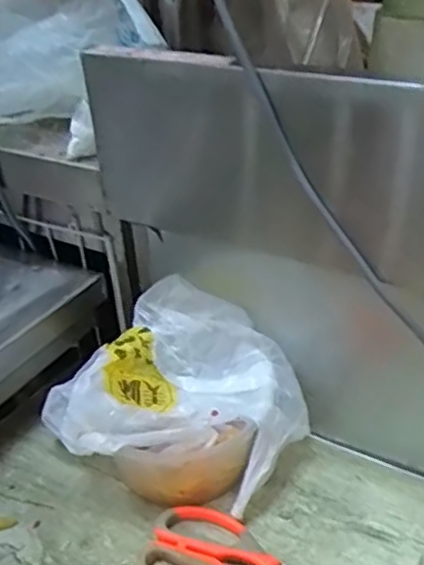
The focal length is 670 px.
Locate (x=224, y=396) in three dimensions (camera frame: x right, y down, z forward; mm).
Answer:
(12, 107, 617)

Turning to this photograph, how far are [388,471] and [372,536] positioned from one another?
0.07 meters

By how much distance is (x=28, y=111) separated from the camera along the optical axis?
2.277 feet

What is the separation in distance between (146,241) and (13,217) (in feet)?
0.59

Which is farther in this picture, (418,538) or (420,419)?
(420,419)

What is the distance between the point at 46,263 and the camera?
2.450 feet

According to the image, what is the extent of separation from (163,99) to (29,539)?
1.483 ft

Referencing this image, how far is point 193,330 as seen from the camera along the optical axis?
2.157 ft

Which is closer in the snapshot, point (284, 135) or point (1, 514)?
point (284, 135)

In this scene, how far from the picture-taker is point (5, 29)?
2.256 feet

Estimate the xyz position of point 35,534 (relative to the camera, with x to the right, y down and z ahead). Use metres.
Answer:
(-0.156, 0.222, 0.578)

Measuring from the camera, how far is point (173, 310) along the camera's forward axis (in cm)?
66.5

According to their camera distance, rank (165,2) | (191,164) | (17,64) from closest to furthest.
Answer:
1. (165,2)
2. (17,64)
3. (191,164)

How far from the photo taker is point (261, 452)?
555 mm

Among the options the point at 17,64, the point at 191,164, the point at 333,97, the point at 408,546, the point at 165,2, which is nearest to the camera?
the point at 333,97

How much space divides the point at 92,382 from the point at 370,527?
27.7 centimetres

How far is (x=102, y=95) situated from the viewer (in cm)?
60.7

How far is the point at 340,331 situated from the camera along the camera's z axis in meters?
0.71

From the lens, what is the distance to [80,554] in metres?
0.56

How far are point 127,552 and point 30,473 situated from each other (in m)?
0.14

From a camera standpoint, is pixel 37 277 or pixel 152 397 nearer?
pixel 152 397

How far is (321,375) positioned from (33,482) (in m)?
0.30

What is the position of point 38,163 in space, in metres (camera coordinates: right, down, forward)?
(-0.168, -0.115, 0.660)
